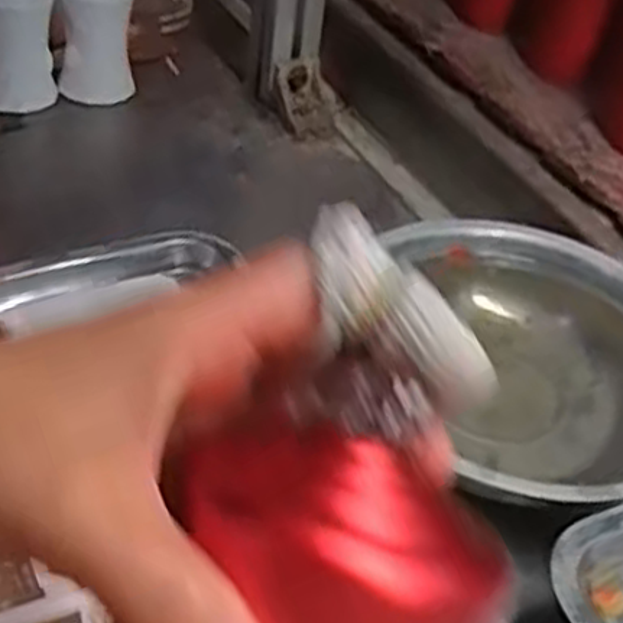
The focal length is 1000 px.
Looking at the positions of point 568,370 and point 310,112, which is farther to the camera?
point 310,112

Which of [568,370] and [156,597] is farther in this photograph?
[568,370]

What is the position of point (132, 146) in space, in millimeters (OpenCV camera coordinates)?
(-140, -129, 767)

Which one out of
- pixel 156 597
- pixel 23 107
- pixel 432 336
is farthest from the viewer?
pixel 23 107

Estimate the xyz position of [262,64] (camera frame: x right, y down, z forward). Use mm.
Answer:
(-40, -197, 795)

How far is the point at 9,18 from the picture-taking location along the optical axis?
2.281 ft

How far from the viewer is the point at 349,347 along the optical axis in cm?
24.4

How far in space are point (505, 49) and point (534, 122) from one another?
0.425ft

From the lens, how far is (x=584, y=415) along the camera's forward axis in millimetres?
573

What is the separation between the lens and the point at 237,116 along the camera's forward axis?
763 millimetres

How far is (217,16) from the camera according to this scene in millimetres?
831

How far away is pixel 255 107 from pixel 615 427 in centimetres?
38.5

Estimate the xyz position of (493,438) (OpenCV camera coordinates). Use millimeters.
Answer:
(94, 67, 538)

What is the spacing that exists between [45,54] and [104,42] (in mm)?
51

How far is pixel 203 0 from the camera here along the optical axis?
2.716 ft

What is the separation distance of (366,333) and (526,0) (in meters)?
0.70

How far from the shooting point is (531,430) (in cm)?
55.0

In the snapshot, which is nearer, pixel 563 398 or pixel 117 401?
pixel 117 401

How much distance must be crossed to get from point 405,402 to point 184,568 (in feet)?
0.23

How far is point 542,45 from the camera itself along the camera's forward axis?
0.84m

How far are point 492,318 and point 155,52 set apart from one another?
0.41 m

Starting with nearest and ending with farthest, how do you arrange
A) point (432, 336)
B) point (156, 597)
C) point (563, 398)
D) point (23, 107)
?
1. point (156, 597)
2. point (432, 336)
3. point (563, 398)
4. point (23, 107)

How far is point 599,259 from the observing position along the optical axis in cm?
60.6
